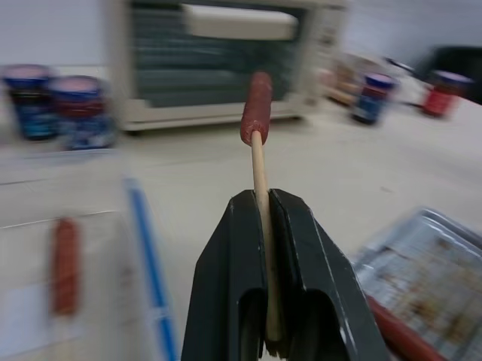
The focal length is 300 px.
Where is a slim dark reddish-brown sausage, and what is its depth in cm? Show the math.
Position in the image: (255, 108)
Edge pixels: (244, 107), (270, 109)
Size in the image = sqrt((270 - 244)**2 + (109 - 107)**2) = 26 px
Real size ~ 1.3 cm
Depth = focal length * real size / size in the image = 300 * 1.3 / 26 = 15.0 cm
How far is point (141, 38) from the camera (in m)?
0.322
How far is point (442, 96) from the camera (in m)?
0.583
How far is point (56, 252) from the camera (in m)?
0.234
